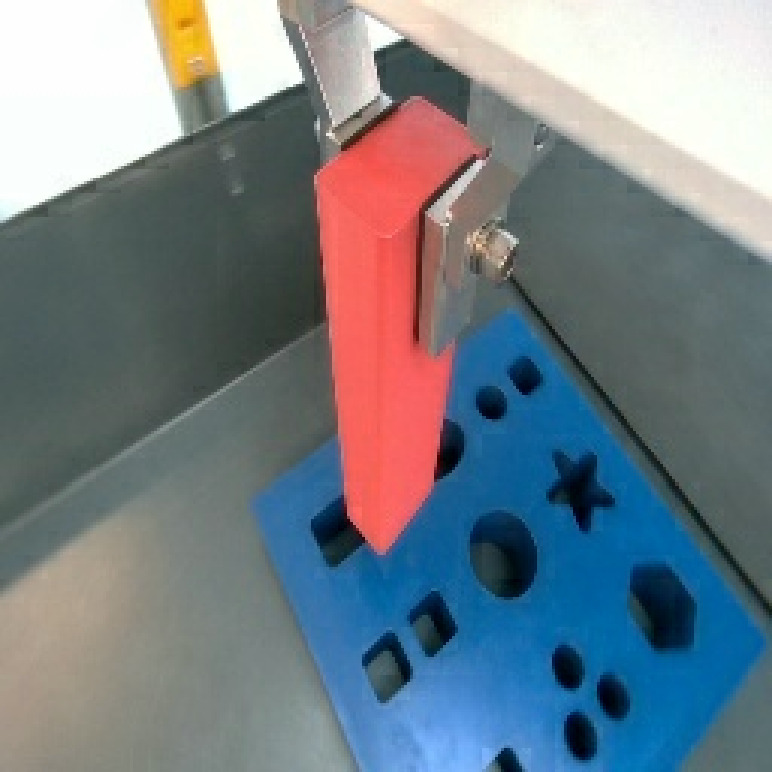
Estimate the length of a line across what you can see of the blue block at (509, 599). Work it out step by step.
True span: about 23.0 cm
Edge pixels: (343, 721), (654, 493)
Span in the image = sqrt((654 - 343)^2 + (721 - 493)^2) = 386 px
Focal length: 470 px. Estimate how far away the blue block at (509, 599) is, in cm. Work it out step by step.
Depth = focal length * true span / span in the image = 470 * 23.0 / 386 = 28.0 cm
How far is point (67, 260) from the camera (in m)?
0.29
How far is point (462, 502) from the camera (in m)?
0.31
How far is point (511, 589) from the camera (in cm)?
33.6
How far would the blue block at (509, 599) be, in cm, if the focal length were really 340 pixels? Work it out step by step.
Depth = focal length * true span / span in the image = 340 * 23.0 / 386 = 20.3 cm
